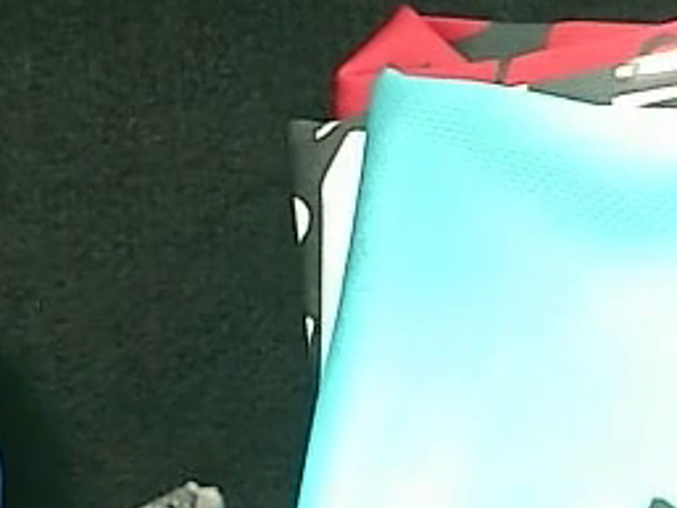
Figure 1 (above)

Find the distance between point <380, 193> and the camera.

Roughly 21.0 centimetres

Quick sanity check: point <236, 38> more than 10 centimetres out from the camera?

Yes

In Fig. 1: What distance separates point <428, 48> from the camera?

Roughly 26.5 centimetres

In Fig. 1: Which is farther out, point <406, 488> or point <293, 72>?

Point <293, 72>

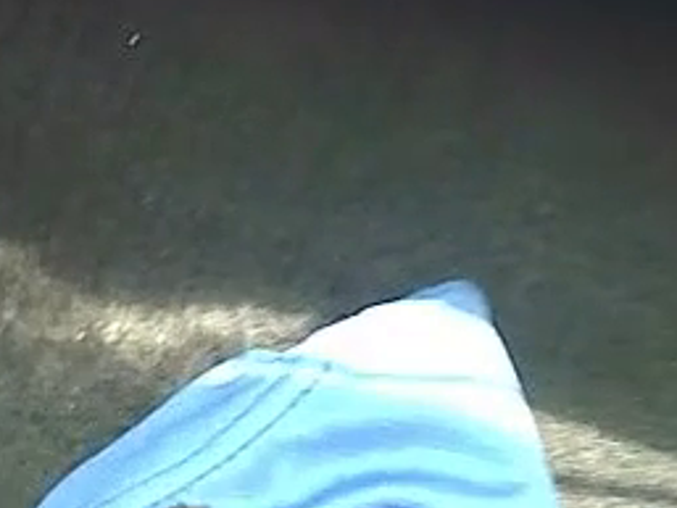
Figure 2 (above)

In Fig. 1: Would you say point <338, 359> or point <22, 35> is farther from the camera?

Point <22, 35>

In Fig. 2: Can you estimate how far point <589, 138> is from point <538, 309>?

Roughly 3.8 centimetres

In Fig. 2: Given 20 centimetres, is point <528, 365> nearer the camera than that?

No

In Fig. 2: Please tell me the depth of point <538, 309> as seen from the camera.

Roughly 24.8 centimetres

